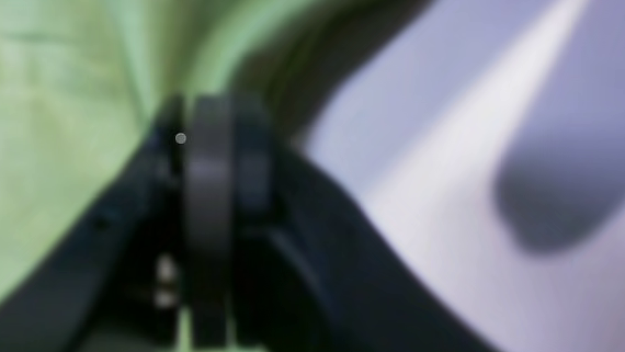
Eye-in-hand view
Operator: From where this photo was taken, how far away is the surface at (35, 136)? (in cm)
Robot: Approximately 19.7cm.
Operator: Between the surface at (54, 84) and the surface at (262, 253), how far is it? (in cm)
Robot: Around 14.3cm, point to point.
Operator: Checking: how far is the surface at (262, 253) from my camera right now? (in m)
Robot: Estimated at 0.086m.
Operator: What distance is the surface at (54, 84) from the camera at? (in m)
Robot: Roughly 0.195m.
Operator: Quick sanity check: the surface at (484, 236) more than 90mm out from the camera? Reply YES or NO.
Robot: YES
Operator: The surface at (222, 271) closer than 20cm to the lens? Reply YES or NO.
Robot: YES
